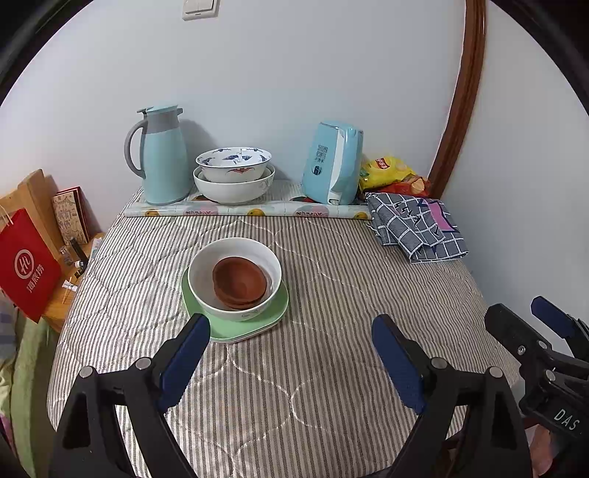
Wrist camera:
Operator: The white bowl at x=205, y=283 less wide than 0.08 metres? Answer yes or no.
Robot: No.
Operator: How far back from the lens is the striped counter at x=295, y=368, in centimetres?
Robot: 27.6
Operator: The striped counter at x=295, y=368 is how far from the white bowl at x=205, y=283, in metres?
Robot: 0.166
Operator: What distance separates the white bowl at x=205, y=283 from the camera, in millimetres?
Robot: 287
